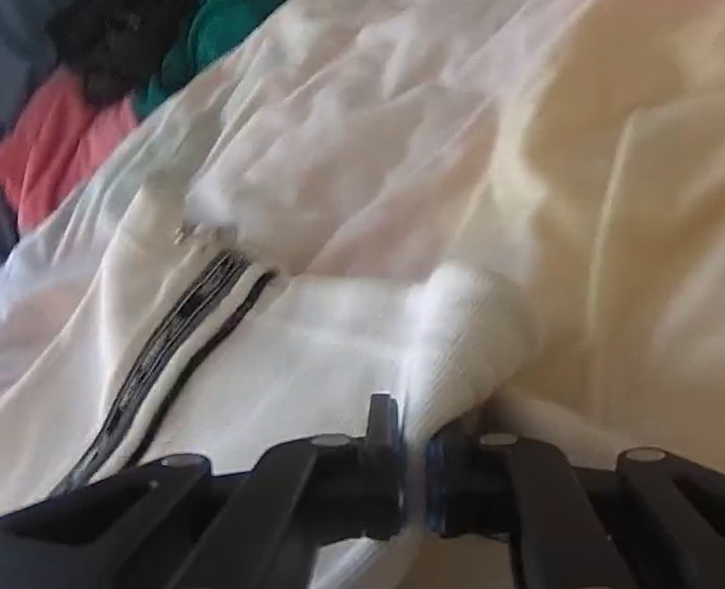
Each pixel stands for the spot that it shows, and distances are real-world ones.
**Quick check: how far is the spot at (509,449) from the spot at (641,490)? Reply in plain English.**
Measured in 3D, the distance from the spot at (509,449) to the spot at (641,490) is 0.9 in.

**Which lies at the greater depth: the spot at (509,449) or the spot at (647,270)? Reply in plain English.**
Between the spot at (509,449) and the spot at (647,270), the object deeper in the scene is the spot at (647,270).

**How far into the scene is the spot at (640,487), counting from the camera? Reply in plain English.**
In this image, the depth of the spot at (640,487) is roughly 3.1 in.

**Report the depth value at the spot at (643,277). Reply in plain English.**
The spot at (643,277) is at a depth of 6.4 in.

**Do you think the spot at (641,490) or the spot at (70,452) is closer to the camera? Reply in plain English.**
The nearer to the camera, of the spot at (641,490) and the spot at (70,452), is the spot at (641,490).

**What's the range from the camera to the spot at (48,14)? Reply in plain English.**
The spot at (48,14) sits 47.4 in from the camera.

**How far is it from the spot at (70,452) over to the spot at (643,277)? Reply in plain English.**
In the real scene, the spot at (70,452) and the spot at (643,277) are separated by 8.8 in, point to point.

